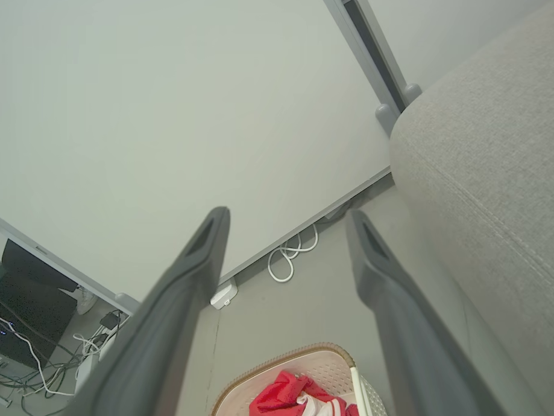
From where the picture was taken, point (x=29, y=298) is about 170.6cm away.
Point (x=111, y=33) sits 58.2cm from the camera.
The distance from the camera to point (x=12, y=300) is 162.6cm.
